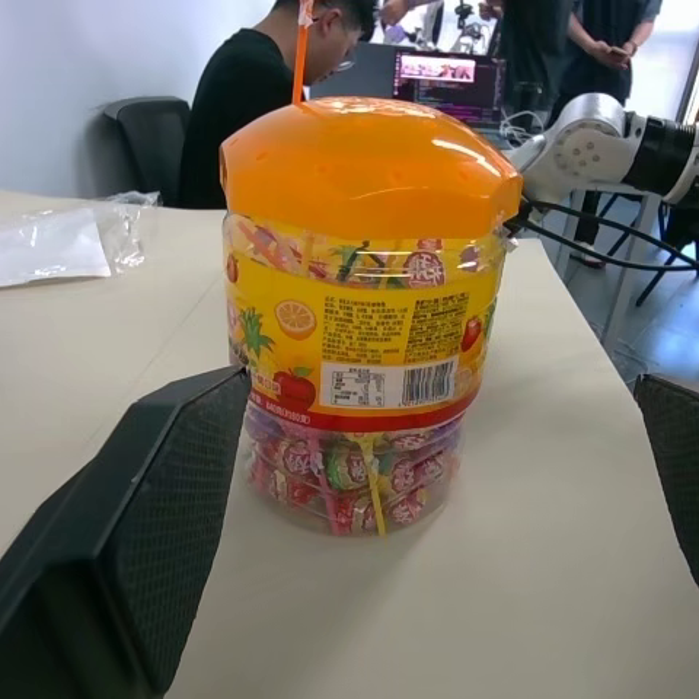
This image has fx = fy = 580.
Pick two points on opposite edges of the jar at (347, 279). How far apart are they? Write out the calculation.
True span ~ 18.4 cm
Opposite edges: (298, 514), (386, 100)
Apparent span = sqrt((386 - 298)**2 + (514 - 100)**2) = 423 px
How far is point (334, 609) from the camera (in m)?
0.268
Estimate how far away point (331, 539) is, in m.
0.300
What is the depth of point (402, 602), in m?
0.275
